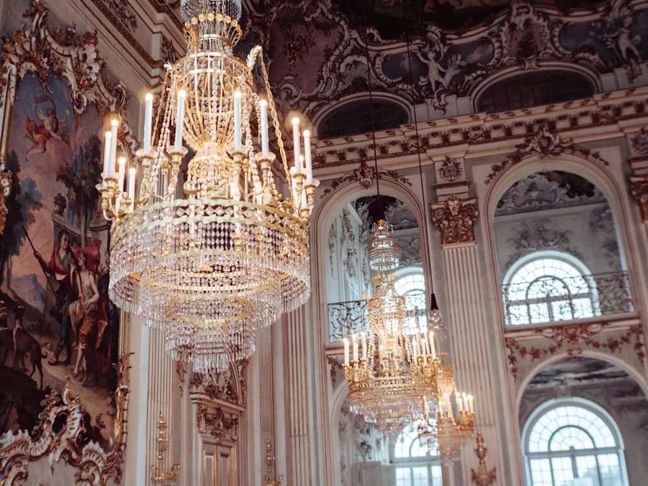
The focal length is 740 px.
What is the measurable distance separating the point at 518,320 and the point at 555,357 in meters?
1.24

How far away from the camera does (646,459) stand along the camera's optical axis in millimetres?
17438

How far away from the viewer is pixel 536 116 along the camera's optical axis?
1223cm

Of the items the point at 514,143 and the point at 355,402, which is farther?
the point at 514,143

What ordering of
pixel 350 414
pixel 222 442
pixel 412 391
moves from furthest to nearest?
pixel 350 414 > pixel 222 442 > pixel 412 391

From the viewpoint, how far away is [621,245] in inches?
468

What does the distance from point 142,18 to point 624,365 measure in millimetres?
8409

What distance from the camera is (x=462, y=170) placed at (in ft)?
41.1

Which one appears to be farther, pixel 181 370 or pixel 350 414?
pixel 350 414

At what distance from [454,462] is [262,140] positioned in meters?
8.09

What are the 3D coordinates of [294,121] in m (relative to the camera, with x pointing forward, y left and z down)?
(4.84, 0.19, -0.80)

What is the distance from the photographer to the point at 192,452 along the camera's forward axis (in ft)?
29.5

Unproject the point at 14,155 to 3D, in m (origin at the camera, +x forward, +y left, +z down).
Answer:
(6.35, 2.66, -0.76)

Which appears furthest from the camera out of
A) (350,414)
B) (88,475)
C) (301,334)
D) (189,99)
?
(350,414)

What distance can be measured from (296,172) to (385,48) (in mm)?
9291

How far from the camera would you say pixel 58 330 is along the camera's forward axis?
21.8 ft

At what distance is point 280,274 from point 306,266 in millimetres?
303

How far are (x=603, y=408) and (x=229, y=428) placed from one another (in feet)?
37.4

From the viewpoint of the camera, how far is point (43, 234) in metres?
6.59

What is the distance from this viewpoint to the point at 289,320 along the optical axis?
12.4 meters

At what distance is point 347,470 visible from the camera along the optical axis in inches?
551

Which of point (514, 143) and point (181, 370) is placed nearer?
point (181, 370)

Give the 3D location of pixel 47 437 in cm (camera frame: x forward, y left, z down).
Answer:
(628, 235, 166)
